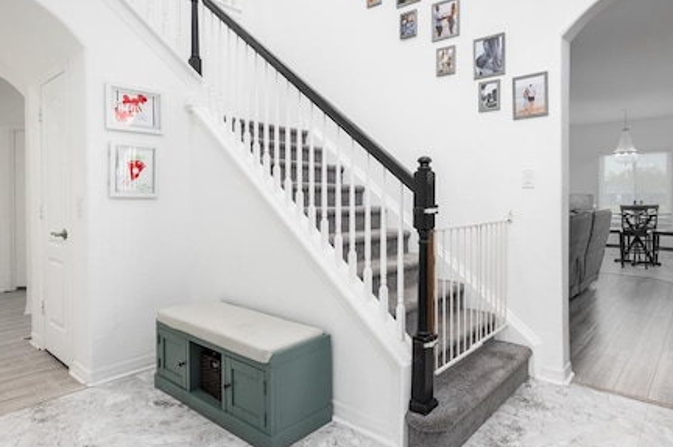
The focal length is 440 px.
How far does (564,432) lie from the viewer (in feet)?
7.08

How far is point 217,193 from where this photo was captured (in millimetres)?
3043

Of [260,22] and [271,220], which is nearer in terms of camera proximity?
[271,220]

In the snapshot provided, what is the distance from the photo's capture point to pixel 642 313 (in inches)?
166

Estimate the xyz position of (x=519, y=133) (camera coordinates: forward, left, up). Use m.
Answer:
(2.76, -1.18, 0.58)

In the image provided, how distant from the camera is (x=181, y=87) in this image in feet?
10.6

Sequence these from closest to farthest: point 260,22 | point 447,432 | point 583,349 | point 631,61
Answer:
point 447,432 → point 583,349 → point 260,22 → point 631,61

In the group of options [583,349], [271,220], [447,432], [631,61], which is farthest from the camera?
[631,61]

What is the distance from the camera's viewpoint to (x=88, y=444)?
214cm

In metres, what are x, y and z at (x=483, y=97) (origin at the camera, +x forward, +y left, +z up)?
(2.90, -1.00, 0.85)

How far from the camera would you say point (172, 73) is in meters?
3.17

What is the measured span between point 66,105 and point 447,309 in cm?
288

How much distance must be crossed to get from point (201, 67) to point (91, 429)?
251cm

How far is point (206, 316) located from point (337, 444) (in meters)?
1.01

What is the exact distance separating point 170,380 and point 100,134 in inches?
62.7

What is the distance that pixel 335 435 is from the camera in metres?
2.18

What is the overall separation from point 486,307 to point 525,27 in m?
1.83

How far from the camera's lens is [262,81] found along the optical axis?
4.03 m

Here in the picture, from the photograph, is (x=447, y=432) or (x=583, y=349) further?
(x=583, y=349)

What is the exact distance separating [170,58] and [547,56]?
2557 millimetres

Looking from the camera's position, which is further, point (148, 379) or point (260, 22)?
point (260, 22)

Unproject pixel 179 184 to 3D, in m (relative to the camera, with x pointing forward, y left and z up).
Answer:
(3.23, 1.14, 0.29)

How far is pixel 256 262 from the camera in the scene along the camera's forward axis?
275 cm
